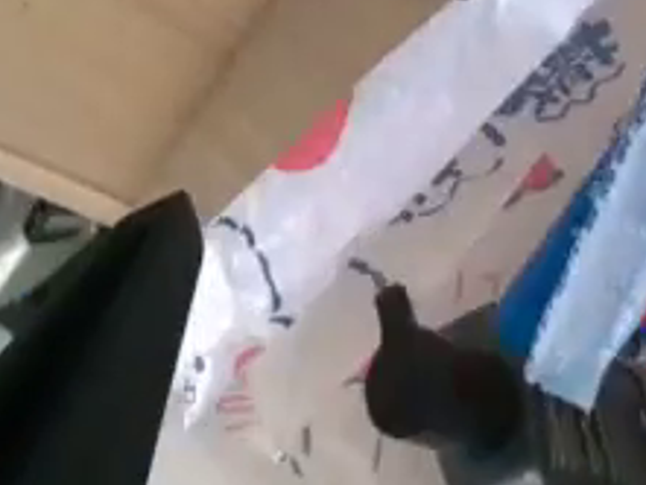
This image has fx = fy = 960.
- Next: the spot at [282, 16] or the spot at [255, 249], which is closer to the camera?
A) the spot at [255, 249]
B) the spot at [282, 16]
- A
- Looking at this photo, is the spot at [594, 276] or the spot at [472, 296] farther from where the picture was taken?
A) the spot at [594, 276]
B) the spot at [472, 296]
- B
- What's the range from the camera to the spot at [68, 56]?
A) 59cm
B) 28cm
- A
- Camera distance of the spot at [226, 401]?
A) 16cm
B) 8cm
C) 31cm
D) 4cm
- C
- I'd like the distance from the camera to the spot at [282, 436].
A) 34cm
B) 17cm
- A
